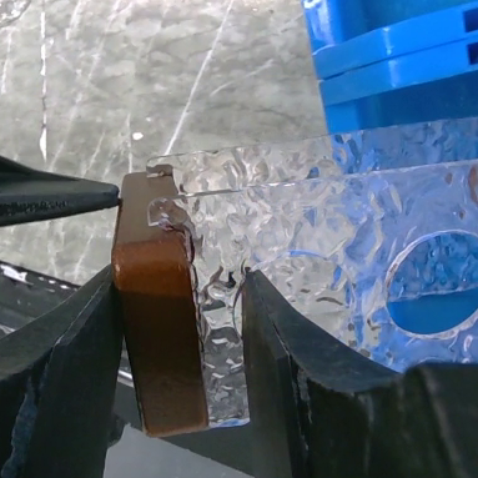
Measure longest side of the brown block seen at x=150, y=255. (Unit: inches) approximately 3.4 inches
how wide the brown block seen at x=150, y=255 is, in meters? approximately 0.018 meters
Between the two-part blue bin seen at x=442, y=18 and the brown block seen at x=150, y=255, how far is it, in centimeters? approximately 12.6 centimeters
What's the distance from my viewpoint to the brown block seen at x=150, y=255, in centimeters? approximately 12.3 centimeters
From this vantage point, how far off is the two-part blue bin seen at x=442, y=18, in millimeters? approximately 161 millimeters
